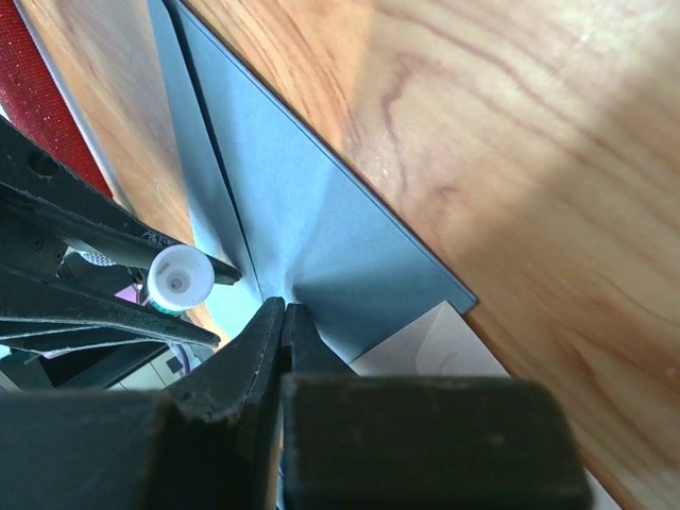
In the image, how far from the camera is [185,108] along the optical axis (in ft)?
0.448

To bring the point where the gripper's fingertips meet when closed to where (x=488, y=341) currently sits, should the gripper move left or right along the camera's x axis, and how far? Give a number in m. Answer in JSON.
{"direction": "right", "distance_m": 0.044}

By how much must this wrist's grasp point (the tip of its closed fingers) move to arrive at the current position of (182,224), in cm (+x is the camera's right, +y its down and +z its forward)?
(-6.5, -3.3, 8.3)

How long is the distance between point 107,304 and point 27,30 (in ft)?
0.831

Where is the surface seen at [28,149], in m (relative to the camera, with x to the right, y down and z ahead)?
(-0.097, -0.033, 0.133)

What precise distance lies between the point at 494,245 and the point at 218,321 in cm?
24.3

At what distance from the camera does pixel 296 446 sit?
3.1 cm

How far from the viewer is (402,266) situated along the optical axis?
9.0 centimetres

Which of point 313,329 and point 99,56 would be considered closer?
point 313,329

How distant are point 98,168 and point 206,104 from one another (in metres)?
0.266

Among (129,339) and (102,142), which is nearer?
(129,339)

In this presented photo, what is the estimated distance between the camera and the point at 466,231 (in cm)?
7.2

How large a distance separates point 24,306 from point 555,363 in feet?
0.459

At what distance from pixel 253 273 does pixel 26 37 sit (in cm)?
25.8

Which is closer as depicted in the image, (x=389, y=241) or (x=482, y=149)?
(x=482, y=149)

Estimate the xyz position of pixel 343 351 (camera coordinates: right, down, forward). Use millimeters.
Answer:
(1, 29, 139)

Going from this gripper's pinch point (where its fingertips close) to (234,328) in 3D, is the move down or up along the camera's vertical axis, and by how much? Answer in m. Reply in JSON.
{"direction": "down", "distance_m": 0.025}

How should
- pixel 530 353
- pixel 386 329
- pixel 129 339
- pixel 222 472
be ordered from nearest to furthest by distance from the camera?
pixel 222 472 → pixel 530 353 → pixel 386 329 → pixel 129 339

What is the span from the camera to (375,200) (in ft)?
0.279

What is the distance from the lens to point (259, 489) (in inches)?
2.96

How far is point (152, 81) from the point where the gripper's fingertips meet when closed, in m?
0.090

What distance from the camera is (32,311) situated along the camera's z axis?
0.131 metres

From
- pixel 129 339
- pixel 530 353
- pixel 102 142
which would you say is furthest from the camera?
pixel 102 142

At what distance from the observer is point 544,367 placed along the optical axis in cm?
7.5

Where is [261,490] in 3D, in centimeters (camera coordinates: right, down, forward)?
(-1.3, 4.0, 7.7)

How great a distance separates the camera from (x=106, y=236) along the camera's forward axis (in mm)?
152

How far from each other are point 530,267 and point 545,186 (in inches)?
0.53
